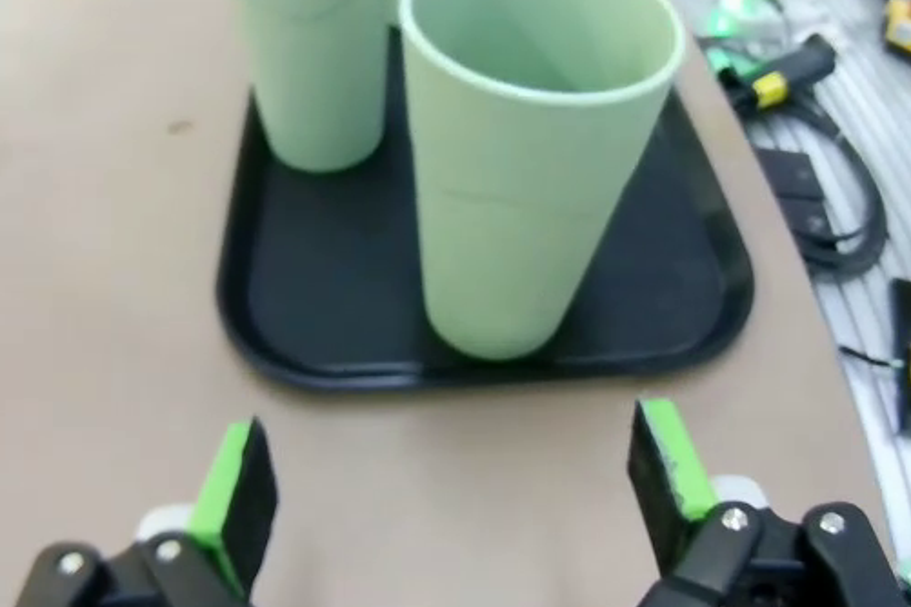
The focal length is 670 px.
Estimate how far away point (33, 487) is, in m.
0.247
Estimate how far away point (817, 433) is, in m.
0.260
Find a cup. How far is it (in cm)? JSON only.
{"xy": [544, 48], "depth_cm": 24.1}
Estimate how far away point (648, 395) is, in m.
0.282
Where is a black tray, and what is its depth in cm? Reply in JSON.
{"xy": [319, 284], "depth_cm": 31.9}
